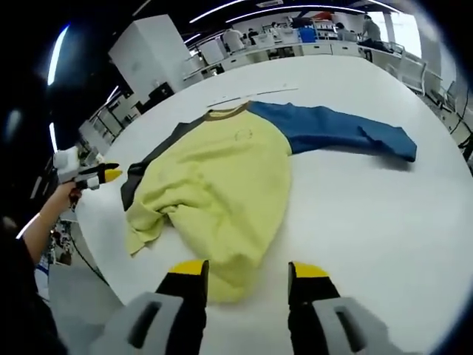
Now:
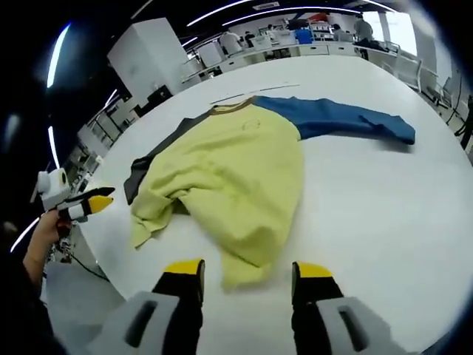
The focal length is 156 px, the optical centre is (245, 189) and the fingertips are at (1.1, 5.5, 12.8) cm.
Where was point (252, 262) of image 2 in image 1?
[231, 283]
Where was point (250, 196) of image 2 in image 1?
[233, 217]
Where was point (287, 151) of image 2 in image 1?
[276, 167]
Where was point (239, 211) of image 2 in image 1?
[221, 233]
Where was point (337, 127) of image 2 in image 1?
[332, 141]
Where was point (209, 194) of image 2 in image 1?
[196, 212]
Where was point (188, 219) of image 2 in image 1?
[177, 233]
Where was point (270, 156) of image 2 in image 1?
[259, 172]
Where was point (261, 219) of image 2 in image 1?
[240, 244]
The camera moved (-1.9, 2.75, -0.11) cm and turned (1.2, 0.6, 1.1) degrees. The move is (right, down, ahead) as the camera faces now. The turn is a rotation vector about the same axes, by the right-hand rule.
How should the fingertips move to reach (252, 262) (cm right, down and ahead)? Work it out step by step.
Match in image 1: (231, 283)
Lens distortion: too large to triangulate
Depth by eye ≈ 13.4 cm
Right of the camera ≈ 0.6 cm
Down from the camera ≈ 6.8 cm
From the fingertips = (right, down, depth) - fingertips = (0.6, 6.8, 13.4) - (1.1, 5.5, 12.8) = (-0.5, 1.3, 0.6) cm
Between the fingers? maybe
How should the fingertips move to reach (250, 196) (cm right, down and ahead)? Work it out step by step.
Match in image 1: (233, 217)
Lens distortion: small
Without the rotation = (233, 217) rotated by (-1.2, -0.6, -1.1) degrees = (232, 221)
Parallax in y = 221 - 196 = 25 px
Pixels from centre = 221 - 189 = 32 px
Depth = (focal length · move down - pixels from centre · move ahead) / parallax = (156 · 2.75 - 32 · (-0.11)) / 25 = (429 - (-3.52)) / 25 = 432.52 / 25 = 17.3 cm
Right of the camera = (x - centre x) · depth / focal length = (250 - 245) · 17.3 / 156 = 0.6 cm
Down from the camera = (y - centre y) · depth / focal length = (196 - 189) · 17.3 / 156 = 0.8 cm
From the fingertips = (right, down, depth) - fingertips = (0.6, 0.8, 17.3) - (1.1, 5.5, 12.8) = (-0.5, -4.7, 4.5) cm
Between the fingers? no
